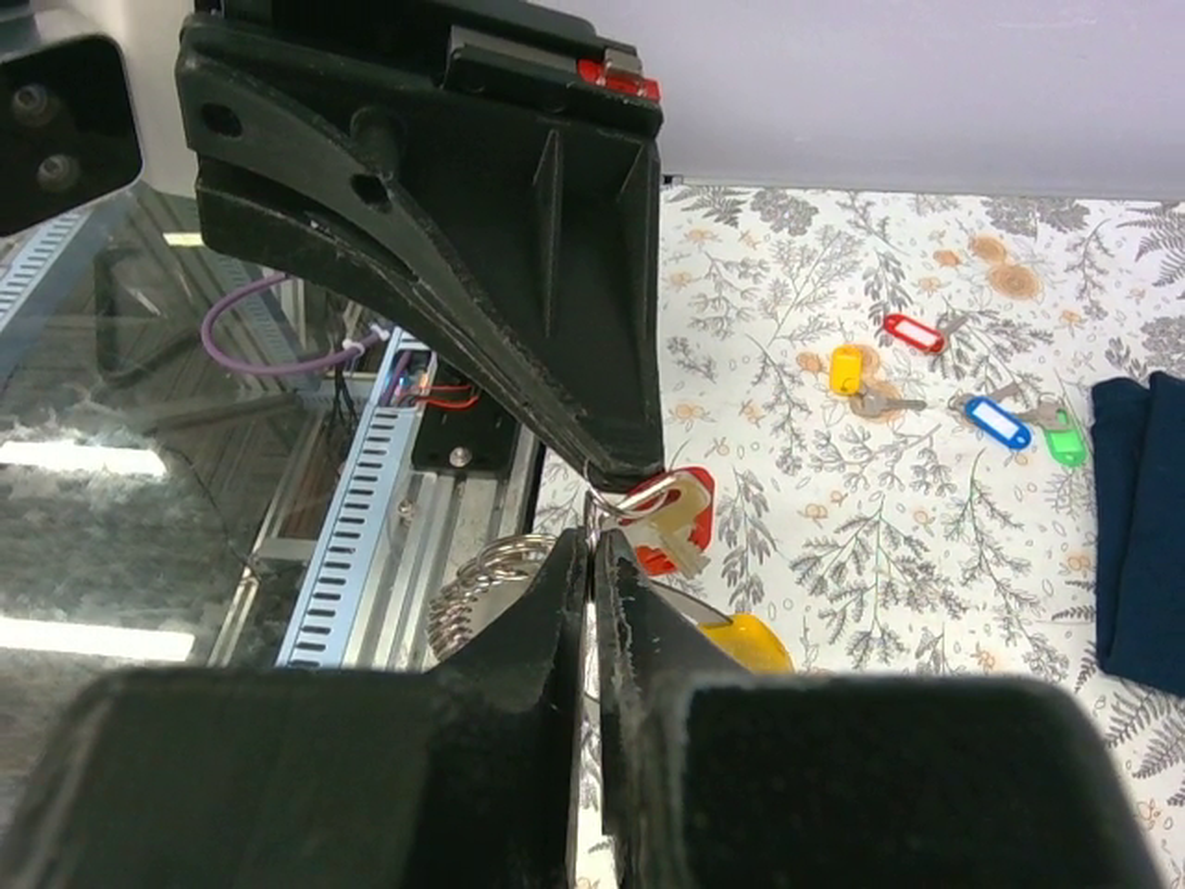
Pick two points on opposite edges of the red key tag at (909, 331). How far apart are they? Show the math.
True size ≈ 4.8 cm
Edge pixels: (883, 320), (942, 346)
Size in pixels = √((942 − 883)² + (346 − 320)²) = 64 px
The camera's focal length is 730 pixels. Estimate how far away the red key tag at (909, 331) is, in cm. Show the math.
Distance from the camera = focal length × true size ÷ size in pixels = 730 × 4.8 ÷ 64 = 54.8 cm
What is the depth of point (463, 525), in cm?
48.1
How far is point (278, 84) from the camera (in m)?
0.144
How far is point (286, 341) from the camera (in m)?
0.581
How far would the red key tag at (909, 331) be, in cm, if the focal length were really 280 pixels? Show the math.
Distance from the camera = focal length × true size ÷ size in pixels = 280 × 4.8 ÷ 64 = 21.0 cm
